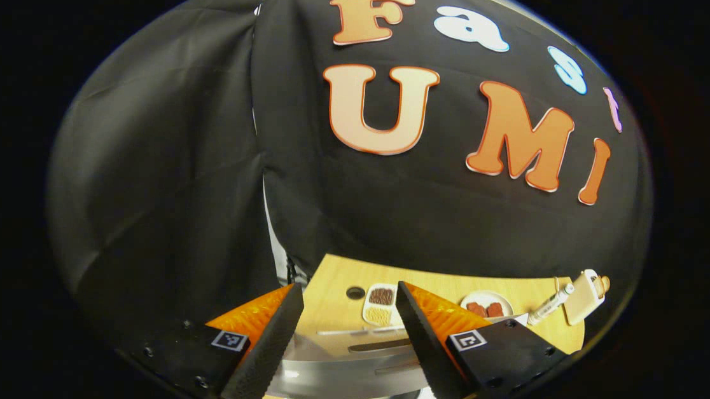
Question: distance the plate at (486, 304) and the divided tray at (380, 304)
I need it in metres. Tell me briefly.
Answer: About 0.334m apart.

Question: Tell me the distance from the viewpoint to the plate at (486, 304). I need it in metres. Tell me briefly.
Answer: Depth: 0.440m.

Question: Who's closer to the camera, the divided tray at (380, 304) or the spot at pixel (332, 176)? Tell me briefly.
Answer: Should be the divided tray at (380, 304).

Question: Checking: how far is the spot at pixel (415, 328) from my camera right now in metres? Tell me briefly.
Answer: The camera is 0.093m from the spot at pixel (415, 328).

